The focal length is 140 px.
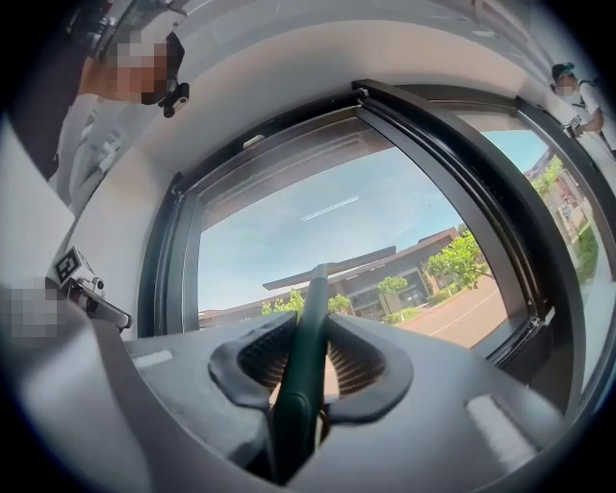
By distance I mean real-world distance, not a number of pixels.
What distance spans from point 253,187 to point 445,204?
60.7 centimetres

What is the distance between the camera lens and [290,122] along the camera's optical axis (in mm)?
379

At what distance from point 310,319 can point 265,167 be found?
597mm

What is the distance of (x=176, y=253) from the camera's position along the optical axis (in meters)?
0.377

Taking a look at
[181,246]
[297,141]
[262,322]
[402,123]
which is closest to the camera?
[262,322]

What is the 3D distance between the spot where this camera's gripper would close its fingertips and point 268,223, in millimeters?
372

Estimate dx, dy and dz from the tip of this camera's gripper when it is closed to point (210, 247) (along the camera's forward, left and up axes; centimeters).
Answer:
(37.5, 37.7, 4.1)

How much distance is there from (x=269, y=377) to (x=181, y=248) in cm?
54.7

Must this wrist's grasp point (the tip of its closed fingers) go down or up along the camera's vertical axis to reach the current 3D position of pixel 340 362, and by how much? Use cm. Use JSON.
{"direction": "down", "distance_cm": 2.4}

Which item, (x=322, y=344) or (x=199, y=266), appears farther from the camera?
(x=199, y=266)

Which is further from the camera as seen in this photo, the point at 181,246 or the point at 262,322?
the point at 181,246

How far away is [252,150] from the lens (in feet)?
1.422

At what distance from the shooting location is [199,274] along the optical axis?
45.5 cm

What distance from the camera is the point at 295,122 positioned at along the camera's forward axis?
14.99 inches

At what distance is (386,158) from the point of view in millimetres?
348

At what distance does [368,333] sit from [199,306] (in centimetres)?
56.3

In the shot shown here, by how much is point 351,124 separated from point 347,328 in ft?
2.020

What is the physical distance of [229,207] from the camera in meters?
0.535

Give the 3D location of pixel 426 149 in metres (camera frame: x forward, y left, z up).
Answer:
(0.223, -0.235, 0.196)

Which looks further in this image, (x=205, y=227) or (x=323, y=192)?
(x=205, y=227)

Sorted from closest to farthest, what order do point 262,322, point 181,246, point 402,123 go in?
point 262,322, point 402,123, point 181,246

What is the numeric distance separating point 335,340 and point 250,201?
53.4cm

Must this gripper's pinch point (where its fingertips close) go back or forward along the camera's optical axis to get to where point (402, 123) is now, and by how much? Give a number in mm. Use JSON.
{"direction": "forward", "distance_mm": 143}

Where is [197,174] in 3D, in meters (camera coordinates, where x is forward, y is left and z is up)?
(0.433, 0.431, 0.262)

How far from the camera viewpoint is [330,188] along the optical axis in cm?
39.2

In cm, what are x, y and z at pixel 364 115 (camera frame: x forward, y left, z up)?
(36.6, -16.7, 42.0)

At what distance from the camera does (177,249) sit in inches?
15.16
